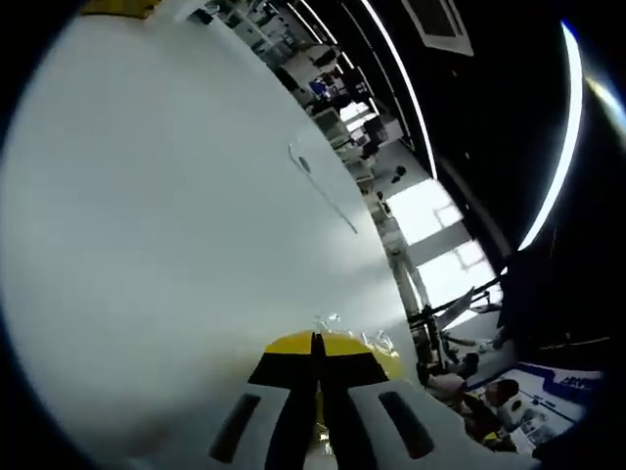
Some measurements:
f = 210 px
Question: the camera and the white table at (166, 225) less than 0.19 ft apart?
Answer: no

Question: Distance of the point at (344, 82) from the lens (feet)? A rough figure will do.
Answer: 8 ft

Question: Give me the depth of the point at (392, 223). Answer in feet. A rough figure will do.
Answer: 15 ft

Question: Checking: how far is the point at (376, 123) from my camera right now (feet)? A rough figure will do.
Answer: 10 ft

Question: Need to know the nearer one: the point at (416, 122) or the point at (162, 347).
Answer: the point at (162, 347)

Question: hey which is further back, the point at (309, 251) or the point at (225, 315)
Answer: the point at (309, 251)

